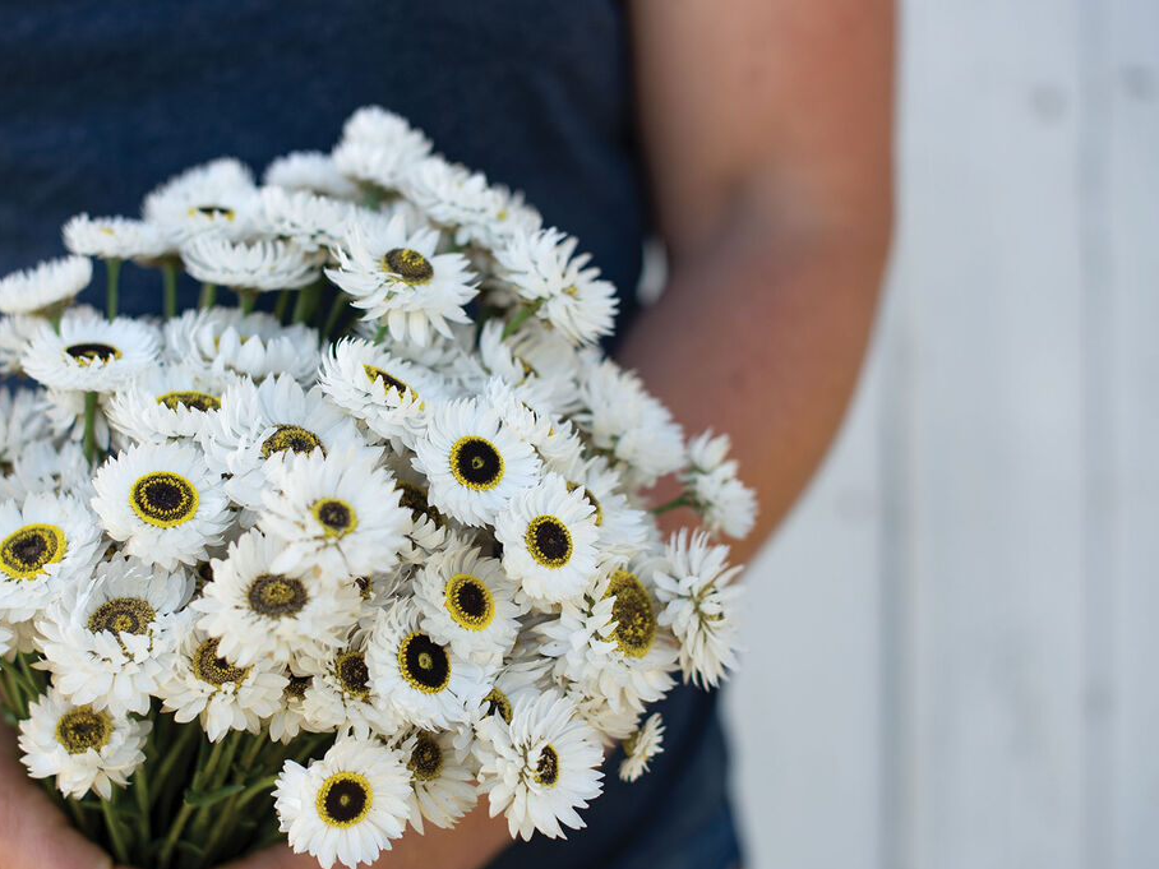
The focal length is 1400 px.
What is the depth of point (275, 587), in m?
0.352
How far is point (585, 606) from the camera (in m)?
0.382
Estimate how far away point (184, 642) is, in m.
0.368
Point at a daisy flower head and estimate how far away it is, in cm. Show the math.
Position in the image: (701, 605)
Edge pixels: (691, 534), (712, 687)
Size in pixels = √((712 - 691)² + (687 - 534)²) = 154 px
Real size ≈ 4.3 cm
Distance = focal length × real size / size in pixels = 1400 × 4.3 / 154 = 39.1 cm
